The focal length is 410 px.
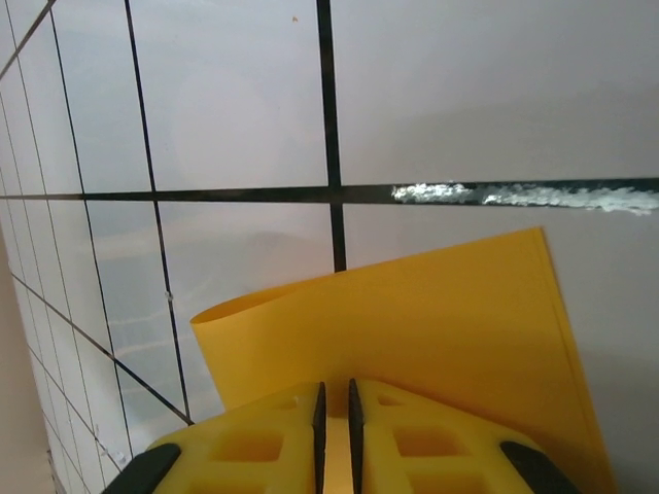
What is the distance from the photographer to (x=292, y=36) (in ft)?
0.298

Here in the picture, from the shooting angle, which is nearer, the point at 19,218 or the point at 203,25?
the point at 203,25

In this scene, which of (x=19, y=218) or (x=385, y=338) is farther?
(x=19, y=218)

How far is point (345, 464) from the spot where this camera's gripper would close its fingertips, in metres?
0.019

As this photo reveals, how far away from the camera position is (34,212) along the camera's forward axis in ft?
1.131

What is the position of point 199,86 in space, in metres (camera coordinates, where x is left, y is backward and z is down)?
(0.039, -0.122, -0.050)

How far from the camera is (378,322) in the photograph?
0.084m

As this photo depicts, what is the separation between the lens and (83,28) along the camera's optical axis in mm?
182

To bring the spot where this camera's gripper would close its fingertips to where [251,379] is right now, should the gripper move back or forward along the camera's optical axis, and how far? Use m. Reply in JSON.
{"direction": "forward", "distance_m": 0.023}

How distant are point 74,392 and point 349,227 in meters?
0.393

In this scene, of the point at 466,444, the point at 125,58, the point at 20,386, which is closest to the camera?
the point at 466,444

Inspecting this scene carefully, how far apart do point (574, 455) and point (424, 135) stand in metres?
0.058

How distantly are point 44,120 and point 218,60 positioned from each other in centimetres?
21.8

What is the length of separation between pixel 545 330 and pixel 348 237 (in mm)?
43

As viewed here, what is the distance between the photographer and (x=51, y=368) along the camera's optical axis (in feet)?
1.440

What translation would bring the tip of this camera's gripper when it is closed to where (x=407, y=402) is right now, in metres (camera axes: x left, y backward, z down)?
(-0.013, 0.017, -0.006)

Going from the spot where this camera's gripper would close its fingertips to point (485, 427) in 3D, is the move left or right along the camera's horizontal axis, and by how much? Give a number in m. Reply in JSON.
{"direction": "right", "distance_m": 0.024}

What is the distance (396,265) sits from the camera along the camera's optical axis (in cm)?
8.0

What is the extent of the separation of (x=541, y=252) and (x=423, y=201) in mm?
22

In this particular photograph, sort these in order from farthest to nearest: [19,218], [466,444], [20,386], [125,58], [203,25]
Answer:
[20,386] > [19,218] > [125,58] > [203,25] > [466,444]

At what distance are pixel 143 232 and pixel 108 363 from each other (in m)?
0.135

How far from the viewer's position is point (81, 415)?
36.6 cm

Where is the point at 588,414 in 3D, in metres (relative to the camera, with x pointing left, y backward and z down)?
(-0.040, -0.062, 0.025)

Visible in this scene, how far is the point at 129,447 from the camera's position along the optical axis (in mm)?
265

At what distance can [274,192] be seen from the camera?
4.17 inches

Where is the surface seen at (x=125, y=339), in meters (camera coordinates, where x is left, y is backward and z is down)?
(0.114, -0.225, 0.049)
